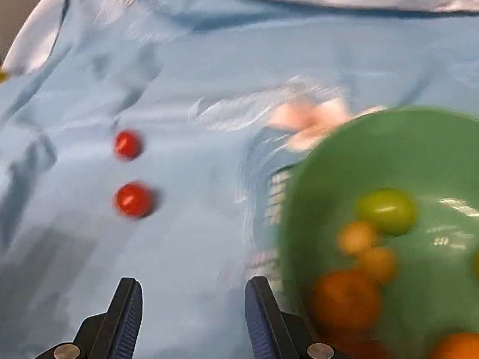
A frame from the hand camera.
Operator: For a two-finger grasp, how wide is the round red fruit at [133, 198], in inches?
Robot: About 1.2 inches.
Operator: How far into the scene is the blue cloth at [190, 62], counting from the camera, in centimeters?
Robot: Depth: 45.7 centimeters.
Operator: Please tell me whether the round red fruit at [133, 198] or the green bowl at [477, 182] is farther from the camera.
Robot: The round red fruit is further away.
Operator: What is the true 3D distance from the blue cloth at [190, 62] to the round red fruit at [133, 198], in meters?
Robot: Close to 0.256 meters.
